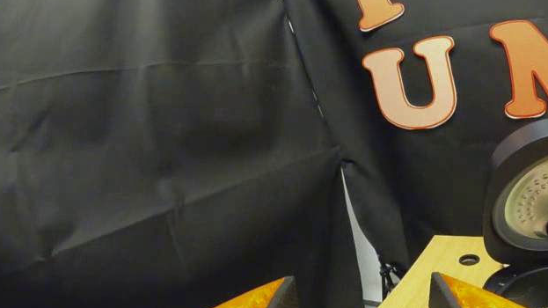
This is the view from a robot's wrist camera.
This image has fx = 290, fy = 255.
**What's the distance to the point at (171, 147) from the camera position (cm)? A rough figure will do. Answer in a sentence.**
Measured from the camera, the point at (171, 147) is 66 centimeters away.

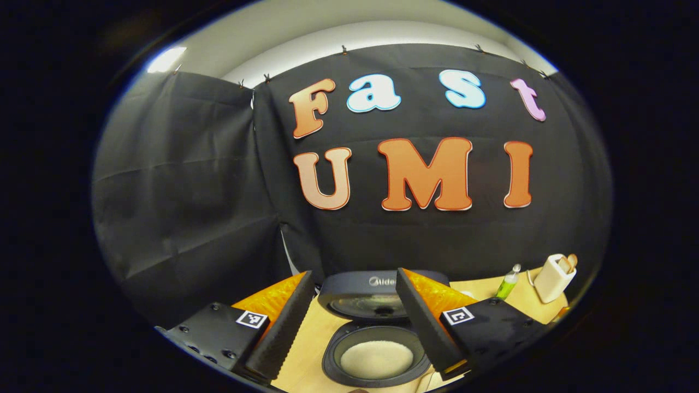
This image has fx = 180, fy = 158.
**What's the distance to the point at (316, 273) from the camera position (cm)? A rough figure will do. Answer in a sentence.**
Measured from the camera, the point at (316, 273) is 107 centimeters away.

